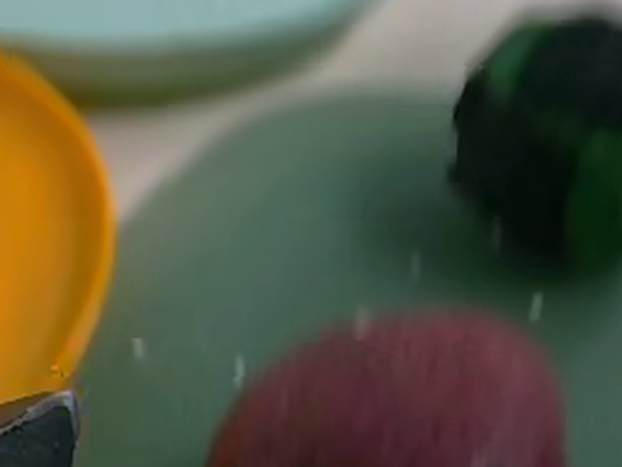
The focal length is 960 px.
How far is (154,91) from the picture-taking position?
0.886ft

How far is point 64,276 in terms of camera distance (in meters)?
0.198

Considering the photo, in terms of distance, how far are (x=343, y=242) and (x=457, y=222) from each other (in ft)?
0.094

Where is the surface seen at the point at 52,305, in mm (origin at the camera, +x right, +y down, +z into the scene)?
(-52, 15, 193)

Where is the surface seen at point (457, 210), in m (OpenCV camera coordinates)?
(0.035, -0.005, 0.235)

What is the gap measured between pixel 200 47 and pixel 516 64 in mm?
93

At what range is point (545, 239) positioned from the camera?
20.5 centimetres

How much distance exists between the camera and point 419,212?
23.4 cm

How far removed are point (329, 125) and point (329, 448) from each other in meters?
0.155

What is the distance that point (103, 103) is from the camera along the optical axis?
0.269 metres

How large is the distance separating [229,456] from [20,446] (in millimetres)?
51

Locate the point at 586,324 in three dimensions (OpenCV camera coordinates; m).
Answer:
(0.059, 0.020, 0.206)

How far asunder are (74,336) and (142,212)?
60mm

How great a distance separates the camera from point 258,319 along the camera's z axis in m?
0.204

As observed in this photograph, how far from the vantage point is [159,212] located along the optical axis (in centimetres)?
23.2

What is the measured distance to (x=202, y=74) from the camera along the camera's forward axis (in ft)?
0.886

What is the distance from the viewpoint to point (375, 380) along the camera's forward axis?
0.409 feet
